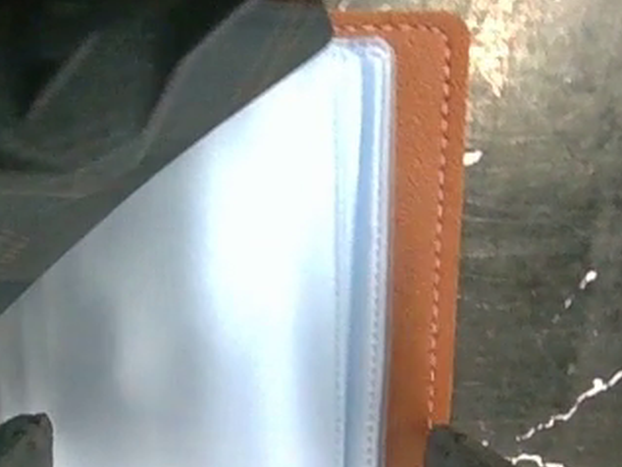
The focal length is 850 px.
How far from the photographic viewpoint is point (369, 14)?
14.5 centimetres

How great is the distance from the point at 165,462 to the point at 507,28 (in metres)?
0.100

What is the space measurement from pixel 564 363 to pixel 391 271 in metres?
0.040

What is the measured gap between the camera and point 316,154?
0.471 ft

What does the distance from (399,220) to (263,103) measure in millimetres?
31

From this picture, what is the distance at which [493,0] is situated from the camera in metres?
0.147

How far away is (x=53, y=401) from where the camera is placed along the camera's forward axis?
0.514ft

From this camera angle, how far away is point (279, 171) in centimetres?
14.4

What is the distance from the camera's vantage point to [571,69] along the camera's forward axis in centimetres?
15.0

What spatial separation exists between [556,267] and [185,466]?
79 millimetres

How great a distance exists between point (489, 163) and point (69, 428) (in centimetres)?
9.2

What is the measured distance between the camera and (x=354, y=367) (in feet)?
0.503

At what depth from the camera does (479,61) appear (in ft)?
0.488

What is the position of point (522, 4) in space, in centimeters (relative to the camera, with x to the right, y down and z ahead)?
(3.5, -3.8, 14.7)

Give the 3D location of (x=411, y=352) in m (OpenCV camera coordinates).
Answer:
(0.018, 0.022, 0.154)

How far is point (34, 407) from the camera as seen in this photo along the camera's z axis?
0.515 feet

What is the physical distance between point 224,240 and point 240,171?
12 millimetres

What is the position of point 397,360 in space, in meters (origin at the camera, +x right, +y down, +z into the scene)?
(0.015, 0.023, 0.154)
